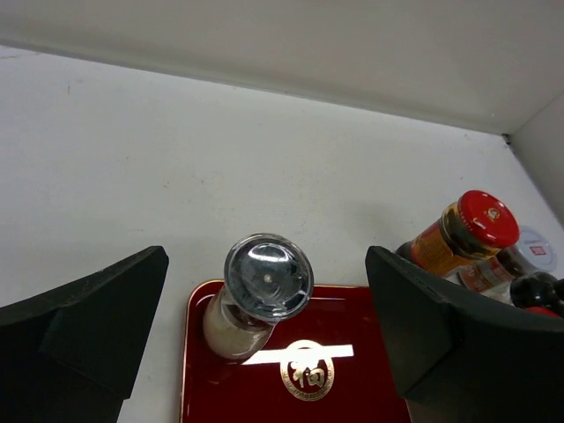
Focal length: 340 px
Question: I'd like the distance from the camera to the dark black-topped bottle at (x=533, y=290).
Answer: The camera sees the dark black-topped bottle at (x=533, y=290) at a depth of 33.6 centimeters.

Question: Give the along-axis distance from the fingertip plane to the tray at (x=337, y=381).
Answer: The gripper's remaining advance to be level with the tray at (x=337, y=381) is 0.7 centimeters.

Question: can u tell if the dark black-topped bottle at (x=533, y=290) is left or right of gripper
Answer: With the gripper as reference, the dark black-topped bottle at (x=533, y=290) sits to the right.

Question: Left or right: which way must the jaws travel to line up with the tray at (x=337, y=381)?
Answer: Relative to the gripper, the tray at (x=337, y=381) is on the right.

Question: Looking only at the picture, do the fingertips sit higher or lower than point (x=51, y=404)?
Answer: In the picture, the fingertips appear higher than point (x=51, y=404).

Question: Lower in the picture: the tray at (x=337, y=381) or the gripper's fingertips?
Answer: In the picture, the tray at (x=337, y=381) appears lower than the gripper's fingertips.

